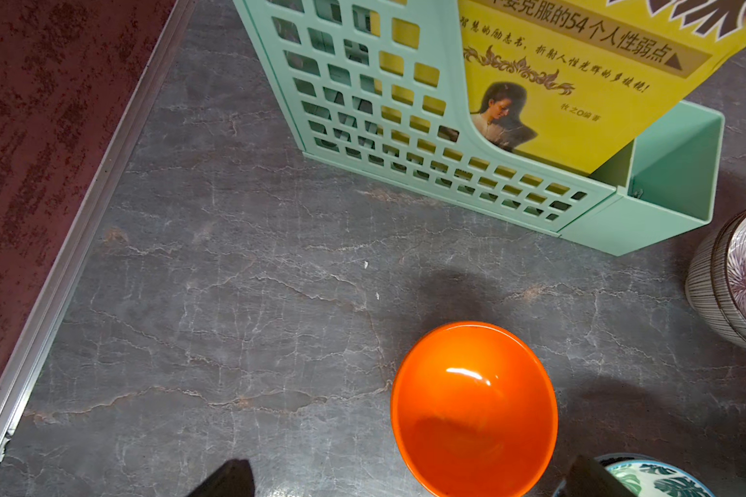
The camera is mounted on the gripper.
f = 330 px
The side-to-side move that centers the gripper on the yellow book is 9.0 centimeters to the right.
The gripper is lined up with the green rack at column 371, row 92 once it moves 2.4 centimeters to the left and 9.8 centimeters up.
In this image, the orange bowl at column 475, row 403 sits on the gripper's right.
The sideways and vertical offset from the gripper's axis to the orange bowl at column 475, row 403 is 5.3 centimeters to the right and 10.7 centimeters down.
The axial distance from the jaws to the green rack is 17.8 centimeters.
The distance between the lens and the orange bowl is 26.0 centimeters.
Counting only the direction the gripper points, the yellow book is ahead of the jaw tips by 14.0 centimeters.
